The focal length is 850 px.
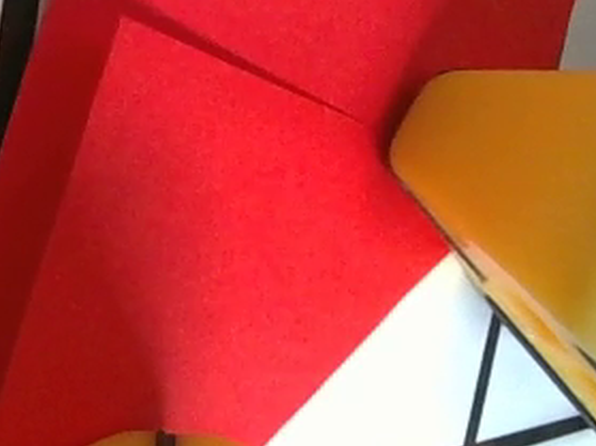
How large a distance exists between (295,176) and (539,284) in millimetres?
31

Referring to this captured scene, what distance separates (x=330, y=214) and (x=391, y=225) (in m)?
0.014

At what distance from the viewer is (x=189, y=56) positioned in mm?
92

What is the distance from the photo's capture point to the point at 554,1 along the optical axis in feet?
0.471

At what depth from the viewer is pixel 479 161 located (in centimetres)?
11.0

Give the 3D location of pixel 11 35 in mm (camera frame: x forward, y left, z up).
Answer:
(77, 27, 18)

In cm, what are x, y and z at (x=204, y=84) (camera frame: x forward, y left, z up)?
(9.5, 1.1, 1.6)

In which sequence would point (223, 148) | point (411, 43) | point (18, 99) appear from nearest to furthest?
1. point (18, 99)
2. point (223, 148)
3. point (411, 43)

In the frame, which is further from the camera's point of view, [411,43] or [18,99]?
[411,43]

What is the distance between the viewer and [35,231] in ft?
0.275

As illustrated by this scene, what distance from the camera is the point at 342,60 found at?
0.364 feet

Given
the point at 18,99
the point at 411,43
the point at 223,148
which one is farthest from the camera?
the point at 411,43

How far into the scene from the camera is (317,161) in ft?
0.366

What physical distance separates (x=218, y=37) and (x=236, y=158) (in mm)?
15

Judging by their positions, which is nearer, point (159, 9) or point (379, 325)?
point (159, 9)

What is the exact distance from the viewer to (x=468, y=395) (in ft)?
0.512

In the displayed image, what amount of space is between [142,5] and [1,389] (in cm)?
4.3

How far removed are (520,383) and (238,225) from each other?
0.086 metres

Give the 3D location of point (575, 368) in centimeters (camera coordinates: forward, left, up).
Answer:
(11.2, -3.4, -1.8)

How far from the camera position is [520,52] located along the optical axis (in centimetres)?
14.0

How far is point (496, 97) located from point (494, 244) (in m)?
0.019

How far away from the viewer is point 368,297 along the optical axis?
12.7 centimetres

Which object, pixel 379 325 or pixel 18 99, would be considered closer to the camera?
pixel 18 99
